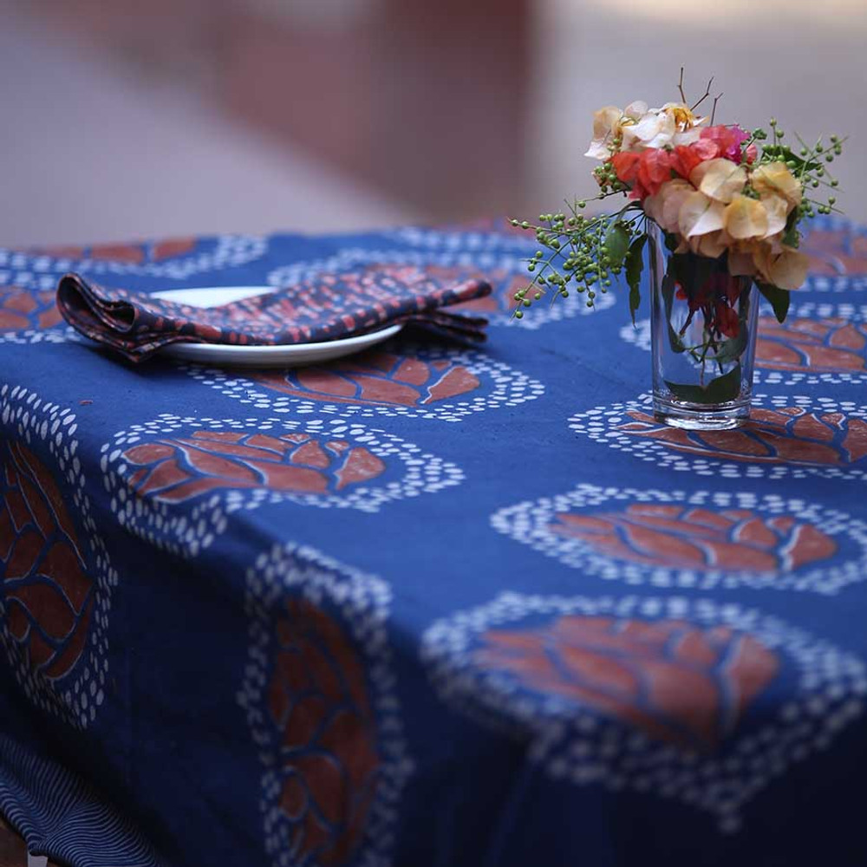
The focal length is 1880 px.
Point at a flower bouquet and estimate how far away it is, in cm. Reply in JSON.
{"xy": [690, 244], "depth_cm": 125.4}
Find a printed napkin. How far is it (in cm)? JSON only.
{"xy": [276, 310], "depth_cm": 155.5}
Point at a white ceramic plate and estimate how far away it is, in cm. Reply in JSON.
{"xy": [259, 352], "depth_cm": 144.0}
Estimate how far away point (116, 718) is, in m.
1.292
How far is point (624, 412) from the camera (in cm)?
135.8
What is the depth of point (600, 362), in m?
1.505
